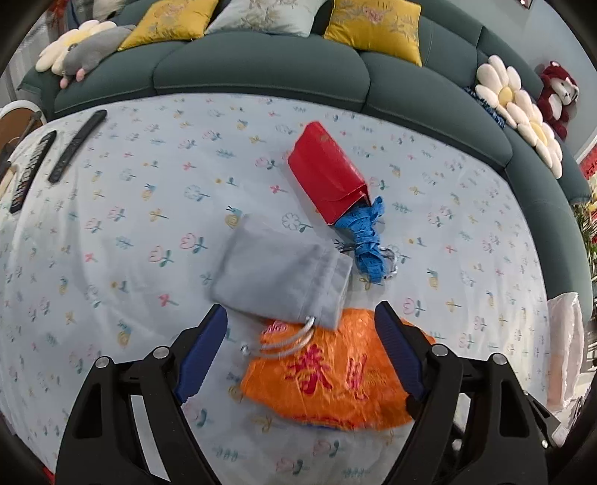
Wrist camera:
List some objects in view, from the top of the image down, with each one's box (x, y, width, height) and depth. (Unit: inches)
- red box: [288, 122, 83, 103], 7.5 in
- blue cord bundle: [334, 197, 51, 86], 7.3 in
- gray drawstring pouch: [211, 214, 142, 116], 6.3 in
- orange plastic snack bag: [241, 309, 170, 121], 4.9 in

